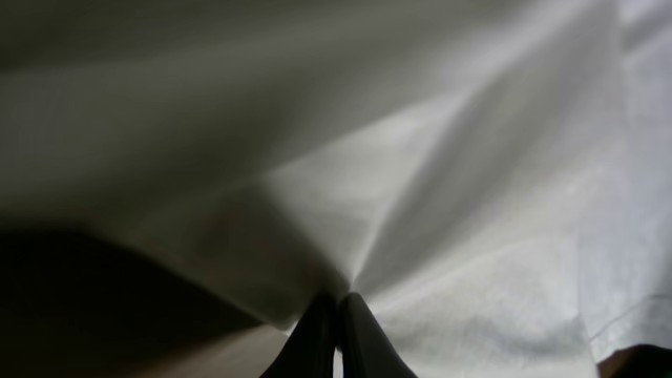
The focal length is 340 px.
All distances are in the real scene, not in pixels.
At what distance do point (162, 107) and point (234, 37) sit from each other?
21mm

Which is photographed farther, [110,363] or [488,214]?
[488,214]

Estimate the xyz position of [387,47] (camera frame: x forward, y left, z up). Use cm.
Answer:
(9.1, -1.3, 3.8)

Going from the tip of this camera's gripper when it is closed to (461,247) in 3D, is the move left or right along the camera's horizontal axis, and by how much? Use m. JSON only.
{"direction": "right", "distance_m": 0.050}

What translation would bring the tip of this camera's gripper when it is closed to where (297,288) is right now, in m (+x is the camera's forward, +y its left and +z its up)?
(0.008, 0.011, 0.004)

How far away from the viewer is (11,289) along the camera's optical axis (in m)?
0.070

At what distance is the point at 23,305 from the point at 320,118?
7.8 centimetres

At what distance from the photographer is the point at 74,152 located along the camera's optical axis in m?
0.067

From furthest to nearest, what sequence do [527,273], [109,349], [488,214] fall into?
[527,273] > [488,214] > [109,349]

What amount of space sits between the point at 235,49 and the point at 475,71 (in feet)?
0.241

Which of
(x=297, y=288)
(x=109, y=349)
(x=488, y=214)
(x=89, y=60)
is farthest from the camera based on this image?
(x=488, y=214)

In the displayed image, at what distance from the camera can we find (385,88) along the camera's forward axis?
0.312 ft

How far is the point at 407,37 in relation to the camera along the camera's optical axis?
0.303 feet

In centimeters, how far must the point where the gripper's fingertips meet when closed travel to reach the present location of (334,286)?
1.4

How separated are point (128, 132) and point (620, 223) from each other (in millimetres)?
238

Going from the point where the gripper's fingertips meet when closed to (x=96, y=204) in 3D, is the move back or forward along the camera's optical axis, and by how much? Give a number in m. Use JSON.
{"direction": "back", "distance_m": 0.023}

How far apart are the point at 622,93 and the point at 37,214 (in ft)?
0.686

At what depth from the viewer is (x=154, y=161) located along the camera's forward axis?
0.074 meters

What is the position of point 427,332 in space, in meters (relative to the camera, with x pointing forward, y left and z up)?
(0.138, -0.036, -0.058)

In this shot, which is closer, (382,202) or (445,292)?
(382,202)

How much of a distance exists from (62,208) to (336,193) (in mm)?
64

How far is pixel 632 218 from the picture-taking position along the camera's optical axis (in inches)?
7.76

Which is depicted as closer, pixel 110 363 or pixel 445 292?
pixel 110 363

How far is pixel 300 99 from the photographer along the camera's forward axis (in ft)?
0.277

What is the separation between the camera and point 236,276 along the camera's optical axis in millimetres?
93

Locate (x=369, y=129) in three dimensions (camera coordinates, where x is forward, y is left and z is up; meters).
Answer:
(0.097, -0.009, 0.017)

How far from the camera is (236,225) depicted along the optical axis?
8.9 cm
